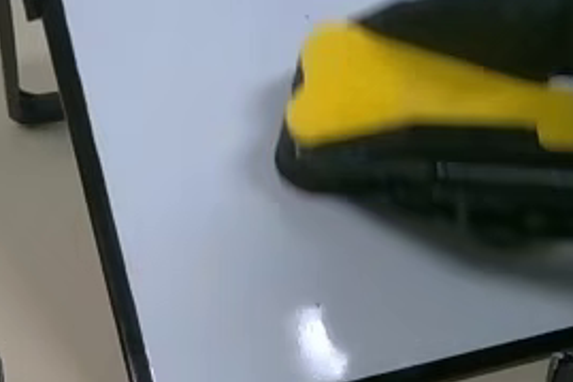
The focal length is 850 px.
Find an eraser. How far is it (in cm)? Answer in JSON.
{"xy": [401, 90], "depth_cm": 18.2}
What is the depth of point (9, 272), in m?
0.230
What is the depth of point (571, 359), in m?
0.104
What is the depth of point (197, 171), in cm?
19.3
